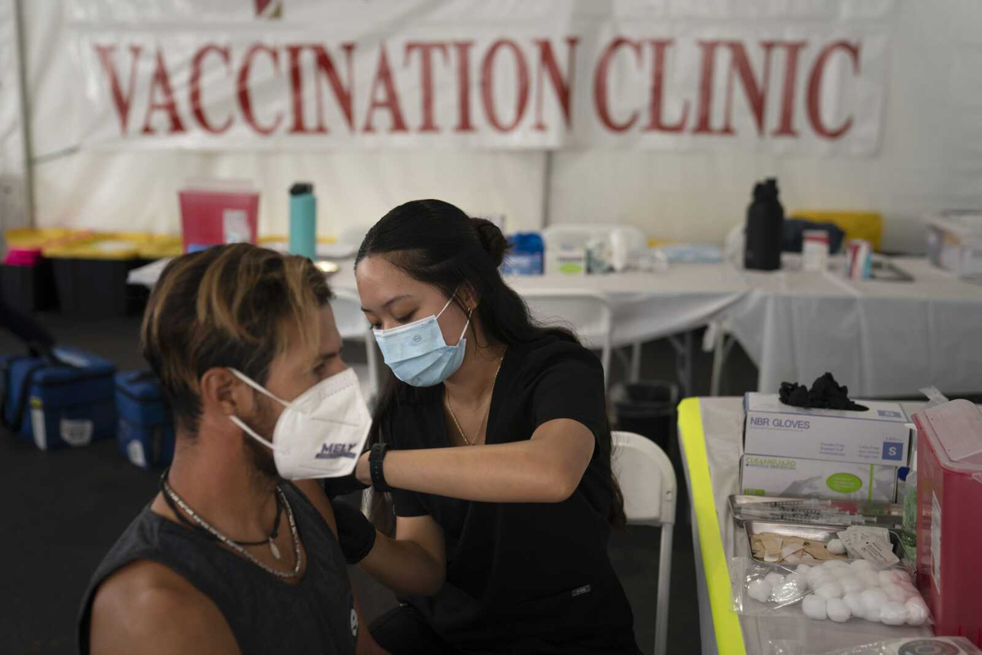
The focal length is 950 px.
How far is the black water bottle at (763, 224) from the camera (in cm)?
328.1
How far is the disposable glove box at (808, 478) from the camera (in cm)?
148.2
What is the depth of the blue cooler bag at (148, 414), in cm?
335.5
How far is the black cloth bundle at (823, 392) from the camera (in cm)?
146.8
